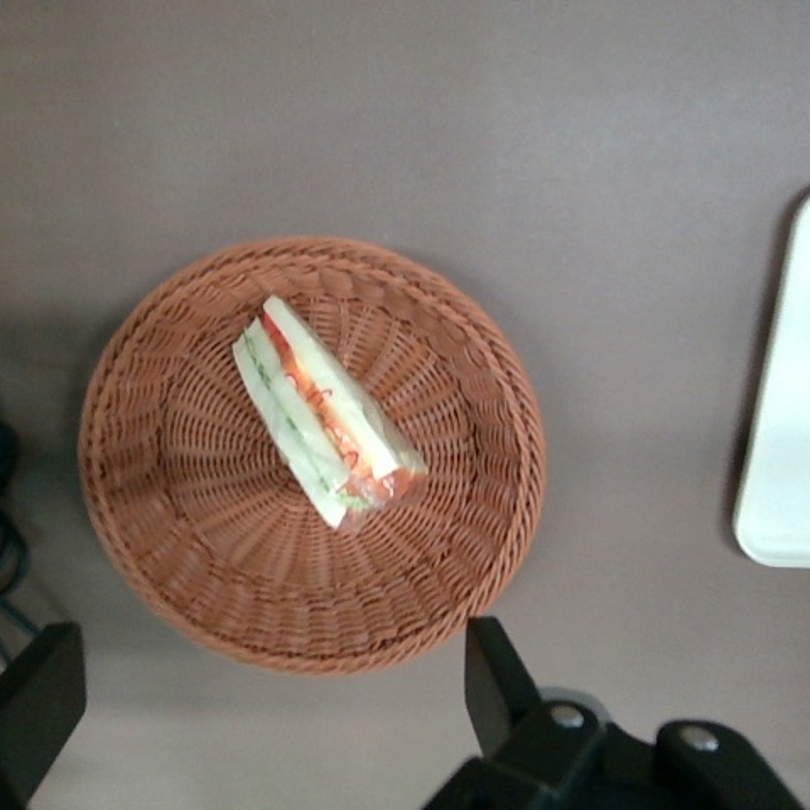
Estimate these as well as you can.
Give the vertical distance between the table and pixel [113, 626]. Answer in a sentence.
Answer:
Its height is 0.000 m.
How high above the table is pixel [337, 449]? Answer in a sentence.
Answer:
Its height is 0.116 m.
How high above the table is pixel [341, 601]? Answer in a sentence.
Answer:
Its height is 0.017 m.
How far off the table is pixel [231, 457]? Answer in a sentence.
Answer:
Its height is 0.016 m.
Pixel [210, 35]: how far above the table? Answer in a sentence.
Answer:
It's 0.000 m up.
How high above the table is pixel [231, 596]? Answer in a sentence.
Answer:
Its height is 0.027 m.
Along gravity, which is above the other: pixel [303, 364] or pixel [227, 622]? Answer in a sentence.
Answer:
Pixel [303, 364] is higher.
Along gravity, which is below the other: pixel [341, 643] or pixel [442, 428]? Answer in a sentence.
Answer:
It's pixel [442, 428].
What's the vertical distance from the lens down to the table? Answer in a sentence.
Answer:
The camera is at 0.436 m.
